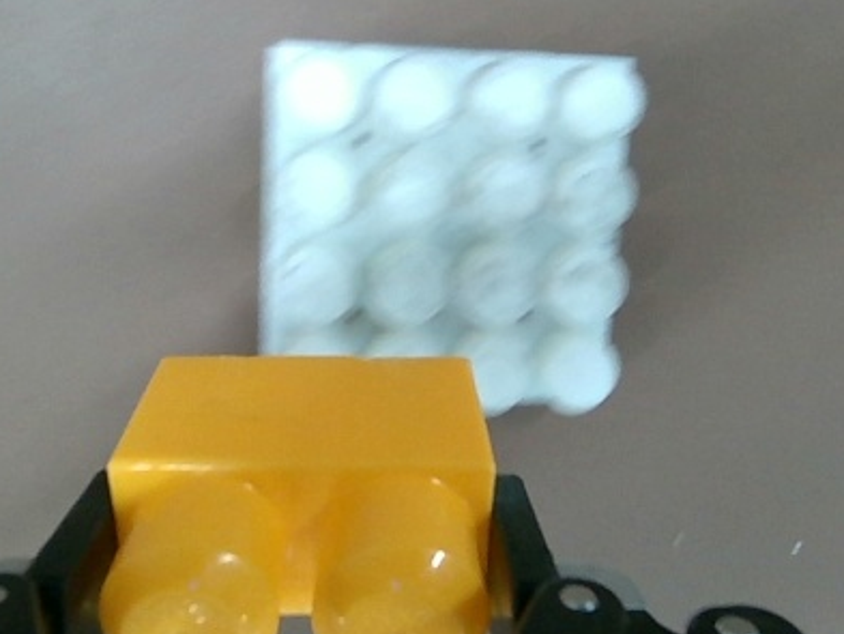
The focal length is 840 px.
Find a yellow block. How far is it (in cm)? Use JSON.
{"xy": [284, 486], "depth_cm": 13.2}
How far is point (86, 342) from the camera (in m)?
0.292
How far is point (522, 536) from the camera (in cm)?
13.1
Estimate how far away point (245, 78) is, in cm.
28.7
